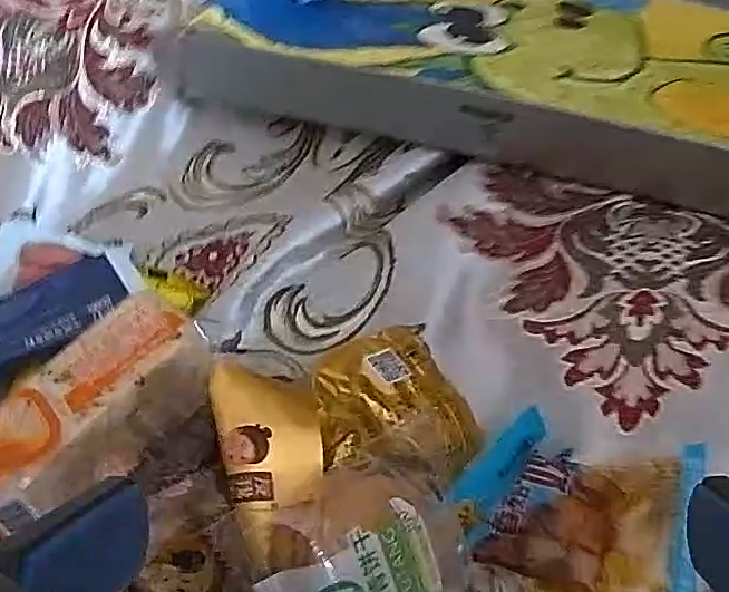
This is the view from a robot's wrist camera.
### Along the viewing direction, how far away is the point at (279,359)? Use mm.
around 319 mm

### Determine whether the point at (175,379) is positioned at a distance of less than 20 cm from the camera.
no

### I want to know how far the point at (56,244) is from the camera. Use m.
around 0.361 m

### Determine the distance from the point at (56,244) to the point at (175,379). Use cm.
around 12.2 cm

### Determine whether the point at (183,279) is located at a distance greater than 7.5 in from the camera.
yes

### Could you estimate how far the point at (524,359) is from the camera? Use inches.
around 12.5 in

